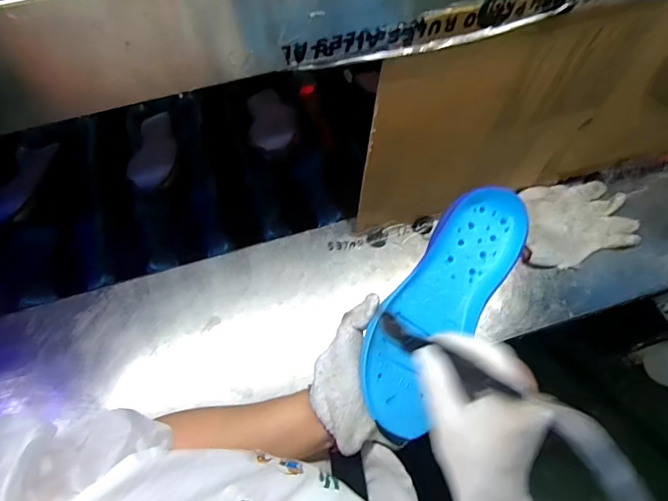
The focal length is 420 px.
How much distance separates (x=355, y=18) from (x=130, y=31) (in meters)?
0.39

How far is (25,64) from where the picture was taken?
450 millimetres

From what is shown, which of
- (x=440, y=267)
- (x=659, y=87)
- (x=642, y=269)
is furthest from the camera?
(x=642, y=269)

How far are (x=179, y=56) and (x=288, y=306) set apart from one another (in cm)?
41.8

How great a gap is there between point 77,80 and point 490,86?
512 mm

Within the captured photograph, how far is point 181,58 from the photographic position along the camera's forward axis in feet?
2.10

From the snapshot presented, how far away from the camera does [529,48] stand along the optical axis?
1.372 ft

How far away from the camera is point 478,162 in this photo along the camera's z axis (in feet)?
1.83

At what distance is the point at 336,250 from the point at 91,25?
432 millimetres

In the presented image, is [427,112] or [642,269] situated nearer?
[427,112]

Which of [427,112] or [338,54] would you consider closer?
[338,54]

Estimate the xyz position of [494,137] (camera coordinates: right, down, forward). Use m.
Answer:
(0.194, -0.137, 0.526)

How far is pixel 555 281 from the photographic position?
62.8cm

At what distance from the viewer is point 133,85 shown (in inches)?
24.46

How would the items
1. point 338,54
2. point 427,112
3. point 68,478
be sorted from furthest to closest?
1. point 427,112
2. point 338,54
3. point 68,478

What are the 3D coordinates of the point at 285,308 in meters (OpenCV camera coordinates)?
(-0.071, 0.082, 0.597)

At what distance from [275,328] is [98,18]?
0.46 meters

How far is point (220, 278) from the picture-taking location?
1.974 ft

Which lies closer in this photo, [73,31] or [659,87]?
[73,31]

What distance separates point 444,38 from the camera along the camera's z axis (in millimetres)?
373

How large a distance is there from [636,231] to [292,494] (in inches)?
24.91

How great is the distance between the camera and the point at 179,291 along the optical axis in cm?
58.8

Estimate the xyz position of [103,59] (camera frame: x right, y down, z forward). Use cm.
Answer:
(-31.2, -25.7, 54.9)
